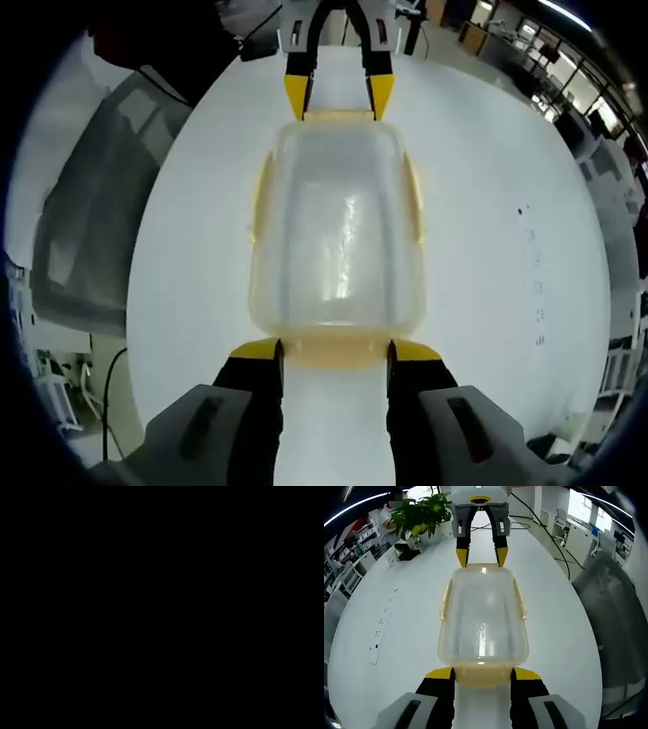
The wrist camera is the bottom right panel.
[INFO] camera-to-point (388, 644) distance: 21.3 cm
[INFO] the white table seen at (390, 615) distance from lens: 26.6 cm
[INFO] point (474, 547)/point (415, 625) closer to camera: point (415, 625)
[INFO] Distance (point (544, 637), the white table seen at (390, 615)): 40.9 cm
